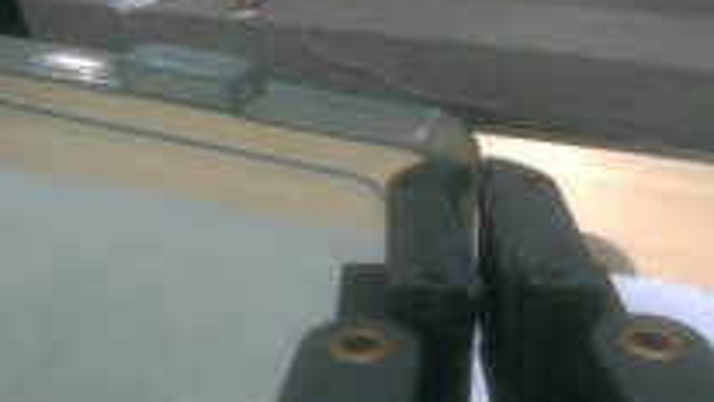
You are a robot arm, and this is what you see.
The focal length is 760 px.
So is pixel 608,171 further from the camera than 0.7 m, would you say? No.
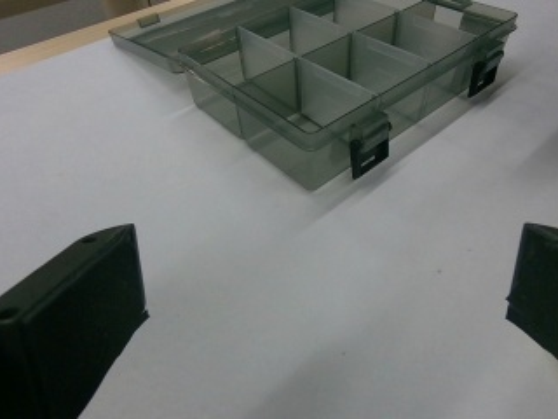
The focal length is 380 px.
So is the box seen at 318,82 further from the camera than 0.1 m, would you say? Yes.
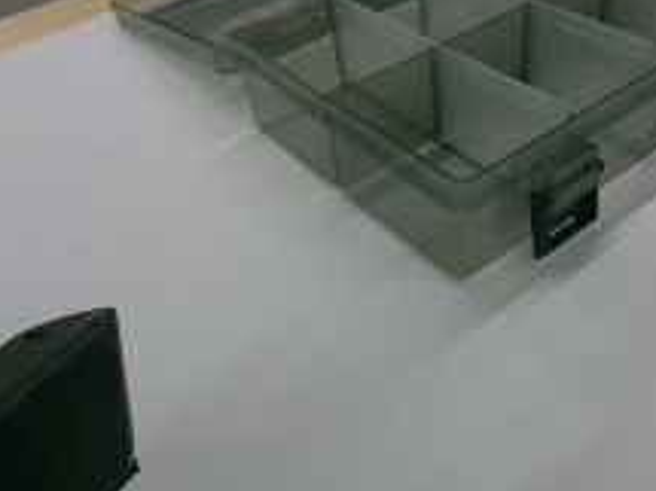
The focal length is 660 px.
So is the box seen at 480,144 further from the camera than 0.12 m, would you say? Yes.
